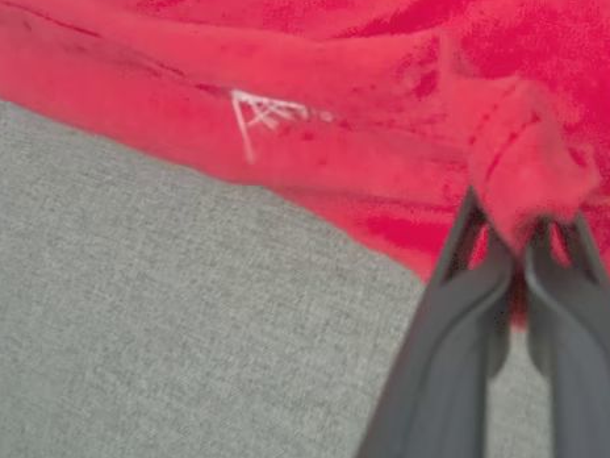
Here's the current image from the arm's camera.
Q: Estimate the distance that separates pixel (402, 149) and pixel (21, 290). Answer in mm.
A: 148
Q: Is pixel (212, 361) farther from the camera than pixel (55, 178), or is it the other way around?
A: pixel (55, 178)
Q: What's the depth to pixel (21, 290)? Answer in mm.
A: 251
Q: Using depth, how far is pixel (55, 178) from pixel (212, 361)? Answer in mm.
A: 95
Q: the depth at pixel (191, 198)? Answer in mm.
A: 218
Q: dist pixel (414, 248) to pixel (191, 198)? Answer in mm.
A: 81
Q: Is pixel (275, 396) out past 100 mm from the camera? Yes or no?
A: Yes.
